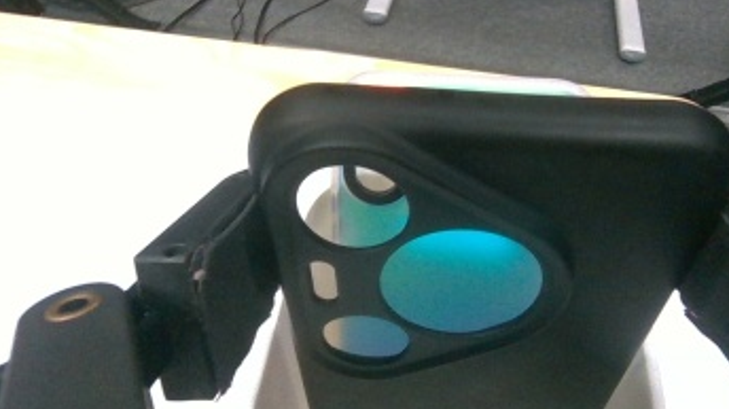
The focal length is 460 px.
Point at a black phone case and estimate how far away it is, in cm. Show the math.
Location: (507, 261)
Opposite edges: (276, 252), (696, 252)
Apparent size = 696 - 276 = 420 px
Real size ≈ 7.2 cm
Depth = focal length * real size / apparent size = 460 * 7.2 / 420 = 7.9 cm
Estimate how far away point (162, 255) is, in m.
0.066
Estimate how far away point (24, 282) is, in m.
0.211
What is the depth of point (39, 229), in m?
0.227
